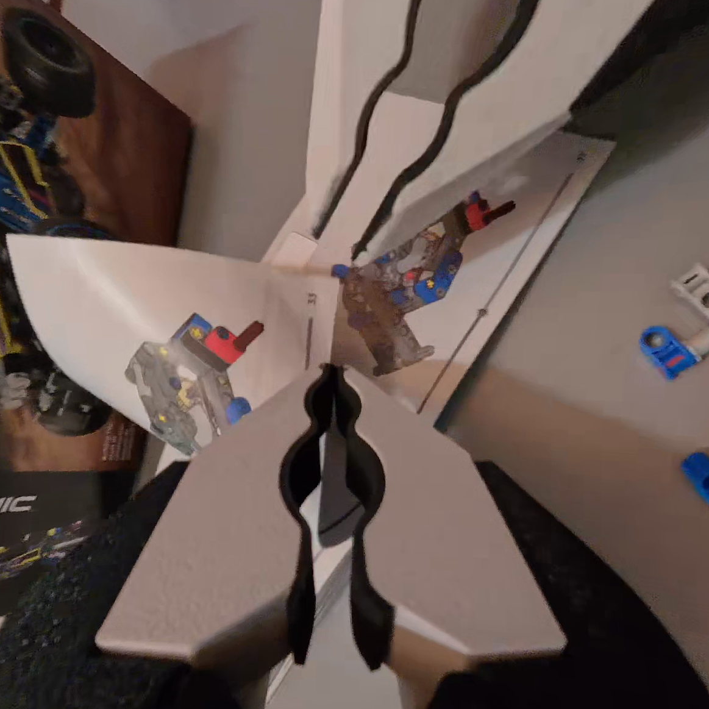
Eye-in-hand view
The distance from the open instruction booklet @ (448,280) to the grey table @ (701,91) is 8.9 cm.
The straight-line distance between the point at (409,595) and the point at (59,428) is 20.5 cm.
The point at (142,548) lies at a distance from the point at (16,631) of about 1.9 cm.
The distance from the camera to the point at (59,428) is 21.5 cm.
